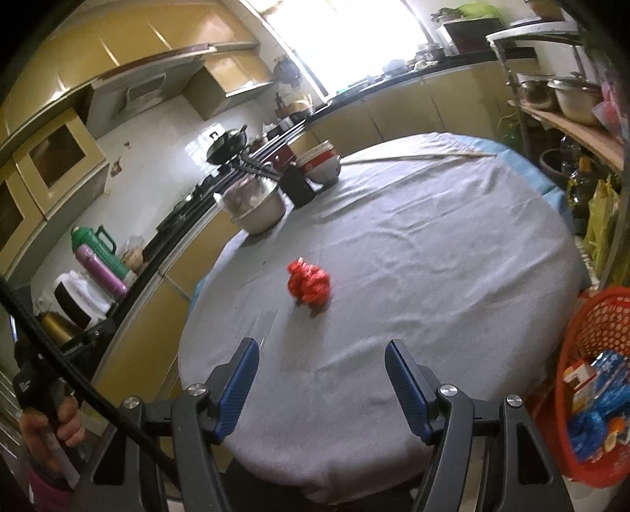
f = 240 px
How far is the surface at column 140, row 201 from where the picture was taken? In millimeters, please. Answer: 1057
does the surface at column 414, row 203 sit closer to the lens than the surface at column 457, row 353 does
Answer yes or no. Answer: no
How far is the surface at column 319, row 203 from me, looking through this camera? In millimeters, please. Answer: 596
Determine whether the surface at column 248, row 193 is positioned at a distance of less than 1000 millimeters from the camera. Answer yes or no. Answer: yes
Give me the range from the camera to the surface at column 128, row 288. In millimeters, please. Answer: 637
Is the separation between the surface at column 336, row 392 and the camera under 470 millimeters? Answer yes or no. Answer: yes
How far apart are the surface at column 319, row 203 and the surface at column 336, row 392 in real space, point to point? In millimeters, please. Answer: 477
